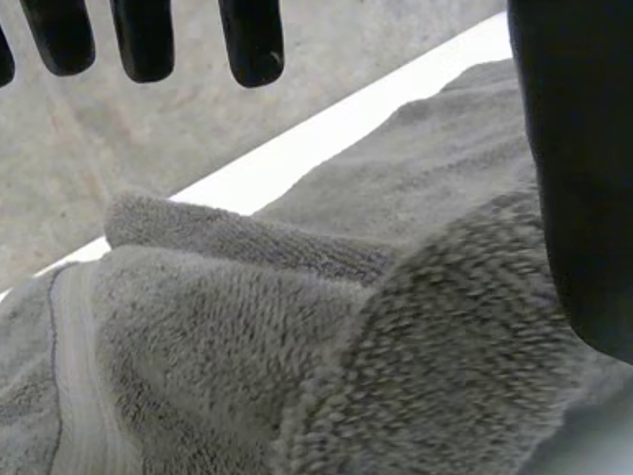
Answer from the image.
Straight-line distance, the spot at pixel column 99, row 84 to the spot at pixel column 22, row 254? [millimetres] Roughly is fine. Number only. 188
How much distance separates the camera from the spot at pixel column 384, row 82? [millimetres] Roughly is fine. Number only. 827
Along the viewing direction, how far away is the spot at pixel column 402, row 2? [millimetres] Roughly is fine. Number only. 870
As seen in the photo, which lies farther from the camera: the spot at pixel column 405, row 82 or the spot at pixel column 2, row 254? spot at pixel column 405, row 82
Is the spot at pixel column 582, row 433 further back in the scene than the spot at pixel column 99, row 84? Write 1 for yes and 0 for no. 0
Say how far the spot at pixel column 405, row 82 is from the spot at pixel column 2, row 254. [millimetres] Roughly is fine. Number only. 503
